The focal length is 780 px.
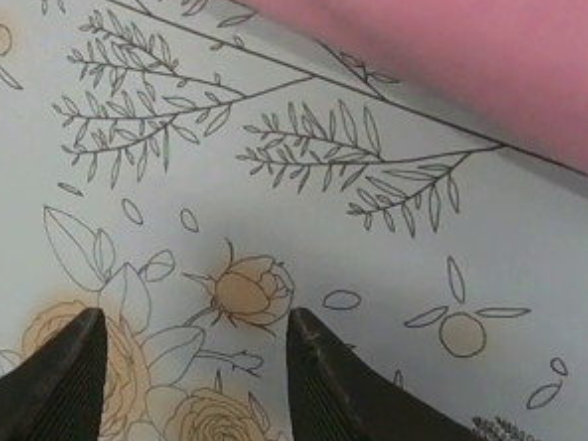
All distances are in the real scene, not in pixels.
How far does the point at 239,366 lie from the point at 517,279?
6.5 centimetres

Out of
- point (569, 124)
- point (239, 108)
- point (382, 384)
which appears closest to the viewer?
point (382, 384)

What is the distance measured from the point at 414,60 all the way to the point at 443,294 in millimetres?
47

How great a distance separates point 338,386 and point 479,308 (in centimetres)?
6.4

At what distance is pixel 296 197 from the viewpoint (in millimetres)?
169

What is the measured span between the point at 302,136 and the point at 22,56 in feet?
0.25

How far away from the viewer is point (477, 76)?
0.14 meters

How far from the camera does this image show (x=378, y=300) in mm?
166

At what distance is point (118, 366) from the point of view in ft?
0.63

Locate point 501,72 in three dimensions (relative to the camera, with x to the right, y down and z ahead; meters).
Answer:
(0.036, -0.026, 0.141)

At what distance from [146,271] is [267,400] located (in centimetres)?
4.2

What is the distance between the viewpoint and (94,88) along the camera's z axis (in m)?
0.18

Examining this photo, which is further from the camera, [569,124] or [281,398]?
[281,398]

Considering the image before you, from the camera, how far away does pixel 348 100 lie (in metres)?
0.16

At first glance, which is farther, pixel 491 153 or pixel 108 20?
pixel 108 20

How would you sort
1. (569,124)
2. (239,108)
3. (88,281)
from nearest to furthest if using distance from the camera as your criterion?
(569,124) < (239,108) < (88,281)

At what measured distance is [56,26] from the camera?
0.605 ft

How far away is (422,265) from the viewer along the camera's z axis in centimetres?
16.2

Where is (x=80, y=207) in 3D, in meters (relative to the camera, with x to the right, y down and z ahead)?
(-0.053, -0.003, 0.190)

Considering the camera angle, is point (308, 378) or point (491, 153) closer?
point (308, 378)

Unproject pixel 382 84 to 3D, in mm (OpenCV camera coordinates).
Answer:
(17, -27, 159)

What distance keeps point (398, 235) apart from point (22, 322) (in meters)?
0.10

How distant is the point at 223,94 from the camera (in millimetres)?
171
